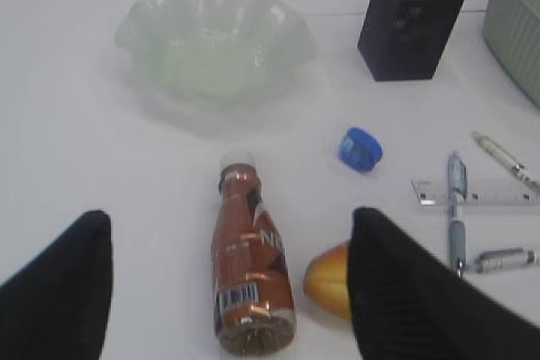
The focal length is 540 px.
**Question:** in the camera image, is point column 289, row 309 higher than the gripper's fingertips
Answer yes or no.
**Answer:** no

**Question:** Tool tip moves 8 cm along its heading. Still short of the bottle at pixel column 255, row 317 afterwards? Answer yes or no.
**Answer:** yes

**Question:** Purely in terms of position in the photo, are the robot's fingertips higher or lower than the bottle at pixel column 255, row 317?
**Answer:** higher

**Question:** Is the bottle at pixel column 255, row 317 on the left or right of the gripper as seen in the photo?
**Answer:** right

